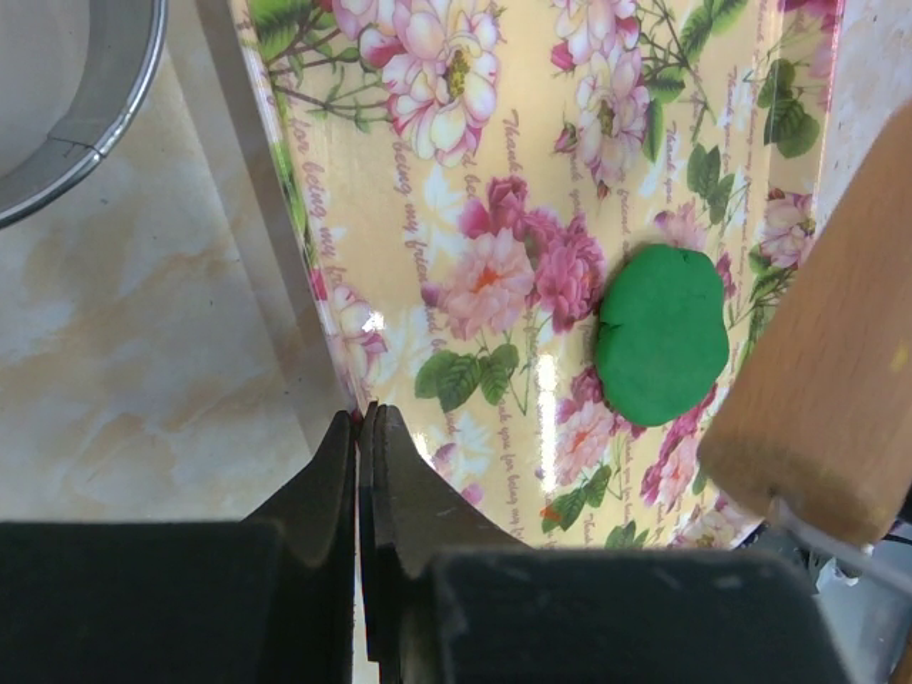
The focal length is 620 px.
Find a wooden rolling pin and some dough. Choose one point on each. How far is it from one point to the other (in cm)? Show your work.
Wooden rolling pin: pixel (827, 419), depth ≈ 10.4 cm
Dough: pixel (663, 335), depth ≈ 20.8 cm
Difference in the image plane ≈ 2.7 cm
Depth difference = 20.8 − 10.4 = 10.4 cm
Straight-line distance = √(difference in the image plane² + depth difference²) = √(2.7² + 10.4²) = 10.7 cm
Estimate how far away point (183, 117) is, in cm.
11.8
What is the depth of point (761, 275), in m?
0.255
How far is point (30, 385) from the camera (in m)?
0.117
